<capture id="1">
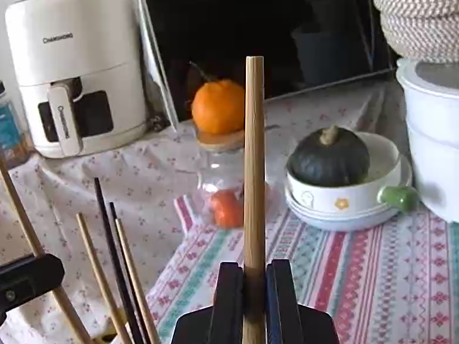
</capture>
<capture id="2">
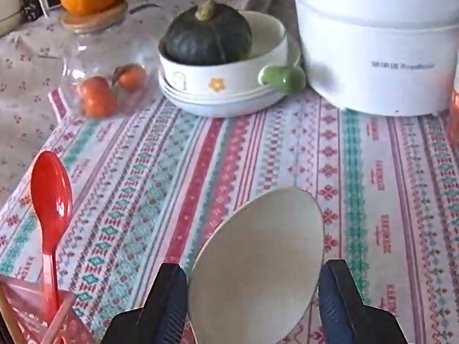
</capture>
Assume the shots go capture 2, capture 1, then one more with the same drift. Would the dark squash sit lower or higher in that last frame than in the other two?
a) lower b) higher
a)

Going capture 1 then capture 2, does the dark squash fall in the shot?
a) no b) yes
a)

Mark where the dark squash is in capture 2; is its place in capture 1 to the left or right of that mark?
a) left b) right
b)

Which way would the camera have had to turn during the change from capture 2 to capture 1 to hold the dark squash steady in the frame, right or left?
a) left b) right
b)

